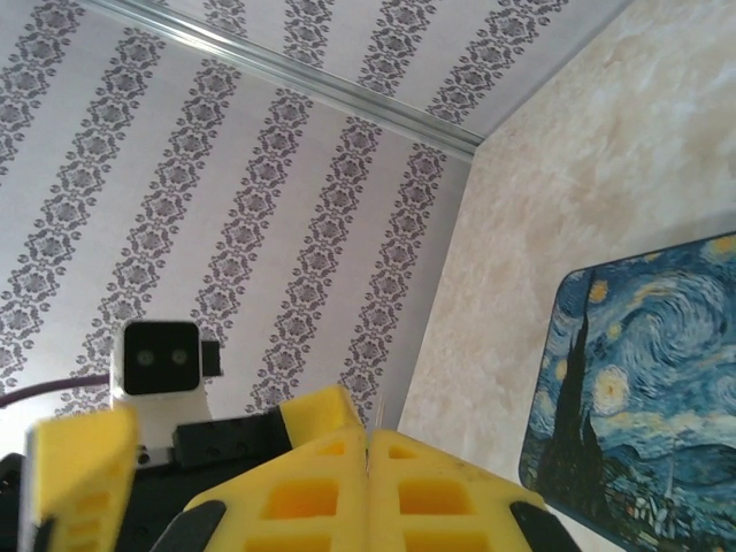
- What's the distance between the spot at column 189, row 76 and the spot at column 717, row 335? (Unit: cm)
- Around 84.2 cm
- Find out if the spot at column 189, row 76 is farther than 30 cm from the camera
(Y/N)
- Y
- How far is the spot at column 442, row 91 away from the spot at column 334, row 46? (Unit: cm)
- Around 19.1 cm
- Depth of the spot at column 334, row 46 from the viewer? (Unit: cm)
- Around 72.6 cm
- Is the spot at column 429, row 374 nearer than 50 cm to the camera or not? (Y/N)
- N
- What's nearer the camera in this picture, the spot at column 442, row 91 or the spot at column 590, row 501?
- The spot at column 590, row 501
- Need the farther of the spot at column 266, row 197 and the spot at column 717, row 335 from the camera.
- The spot at column 266, row 197
